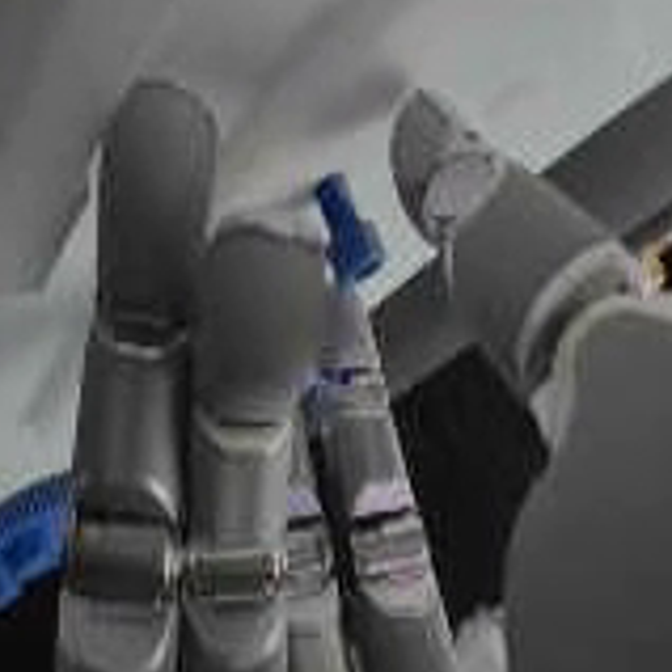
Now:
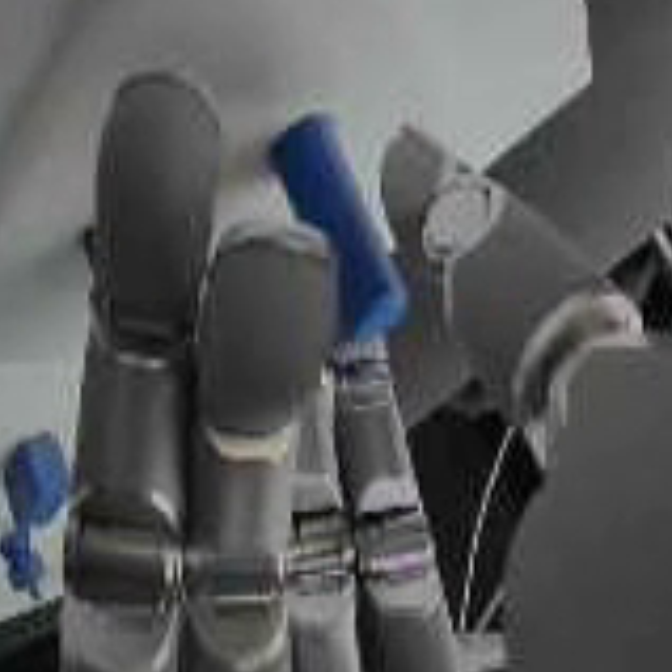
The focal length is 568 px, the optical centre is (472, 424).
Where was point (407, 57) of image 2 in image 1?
[601, 16]
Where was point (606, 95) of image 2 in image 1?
out of view
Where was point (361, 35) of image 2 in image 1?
[571, 1]
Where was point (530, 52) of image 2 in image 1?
out of view
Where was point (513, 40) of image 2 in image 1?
out of view
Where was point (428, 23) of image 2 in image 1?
out of view
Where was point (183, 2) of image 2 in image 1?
out of view
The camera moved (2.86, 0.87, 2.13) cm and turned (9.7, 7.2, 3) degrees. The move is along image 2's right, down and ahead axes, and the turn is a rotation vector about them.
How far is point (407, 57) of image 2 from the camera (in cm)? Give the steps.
In image 1: (601, 16)
Lens distortion: too large to triangulate
Depth ≈ 13.0 cm
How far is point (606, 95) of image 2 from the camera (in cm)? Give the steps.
In image 1: out of view, so can't triangulate
Depth ≈ 23.1 cm
